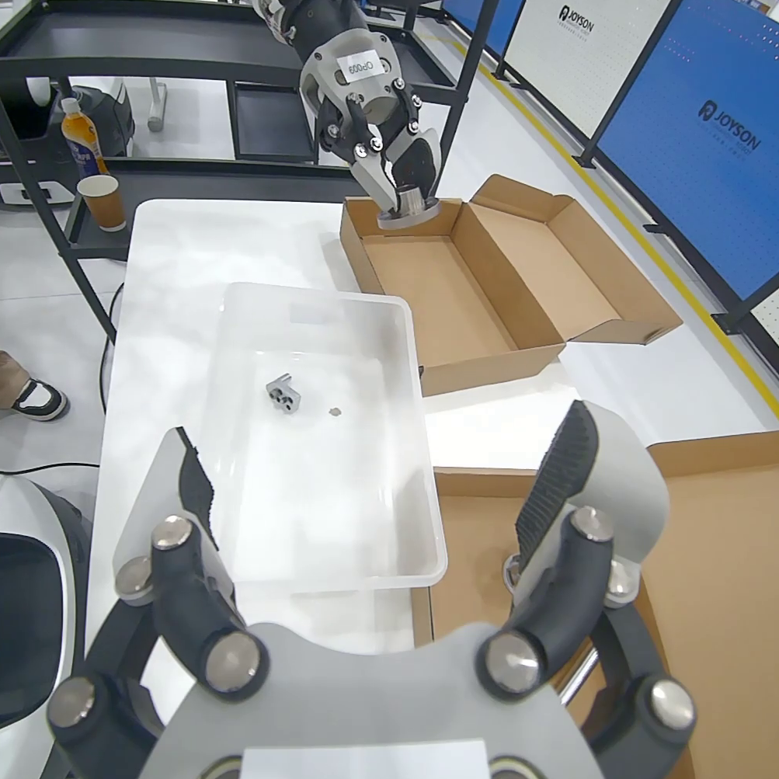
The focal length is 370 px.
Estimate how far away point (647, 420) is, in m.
1.398
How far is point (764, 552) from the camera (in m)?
0.314
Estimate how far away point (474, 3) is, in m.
2.843
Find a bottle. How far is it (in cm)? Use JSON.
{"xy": [78, 137], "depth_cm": 73.9}
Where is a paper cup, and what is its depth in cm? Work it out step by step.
Pixel: (99, 203)
Opposite edges: (95, 174), (107, 231)
Apparent span = sqrt((107 - 95)**2 + (231 - 174)**2) = 58 px
Real span ~ 12.0 cm
Distance = focal length * real span / apparent span = 370 * 12.0 / 58 = 76.6 cm
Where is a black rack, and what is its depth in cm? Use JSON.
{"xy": [136, 59], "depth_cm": 55.7}
